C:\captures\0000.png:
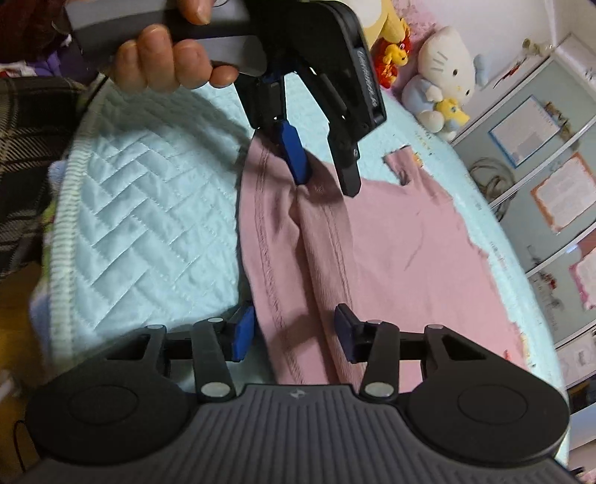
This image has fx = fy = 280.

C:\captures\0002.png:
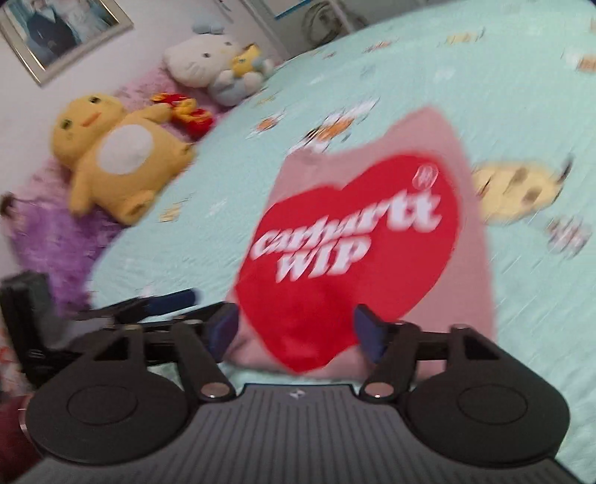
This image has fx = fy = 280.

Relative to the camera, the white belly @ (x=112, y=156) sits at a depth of 0.816 m.
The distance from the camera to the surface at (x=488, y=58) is 0.336 m.
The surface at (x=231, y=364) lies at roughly 0.247 m from the camera.
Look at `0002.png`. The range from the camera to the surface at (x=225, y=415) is 0.051 m.
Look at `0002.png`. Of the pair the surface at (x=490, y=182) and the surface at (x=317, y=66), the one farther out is the surface at (x=317, y=66).
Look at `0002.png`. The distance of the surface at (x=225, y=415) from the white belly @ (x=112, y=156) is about 1.079 m.
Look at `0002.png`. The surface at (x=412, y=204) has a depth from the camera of 0.217 m.
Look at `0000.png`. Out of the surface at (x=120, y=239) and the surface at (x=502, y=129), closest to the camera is the surface at (x=120, y=239).
